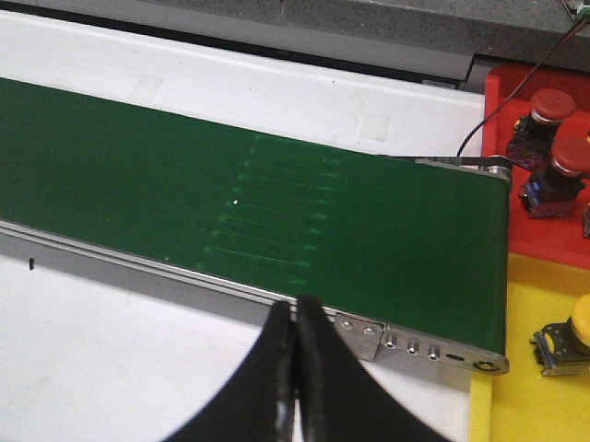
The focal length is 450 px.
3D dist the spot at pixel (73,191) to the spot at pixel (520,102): 47.6 cm.
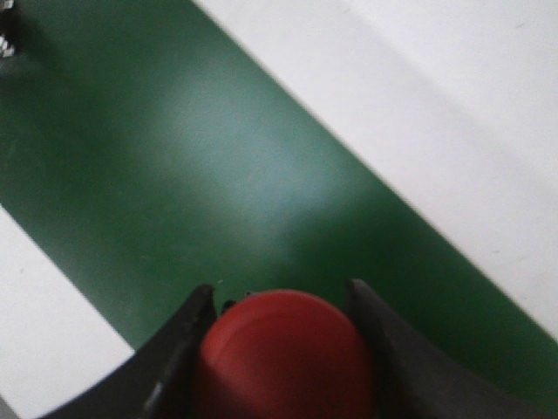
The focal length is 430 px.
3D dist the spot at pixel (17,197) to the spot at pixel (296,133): 15.7 cm.
